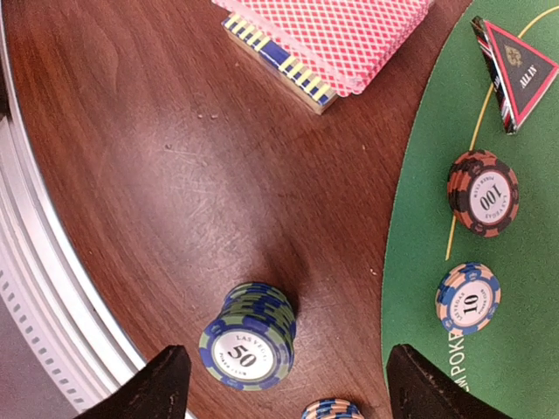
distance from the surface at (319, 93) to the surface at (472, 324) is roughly 15cm
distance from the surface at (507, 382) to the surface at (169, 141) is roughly 28cm
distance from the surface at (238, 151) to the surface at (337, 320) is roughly 11cm
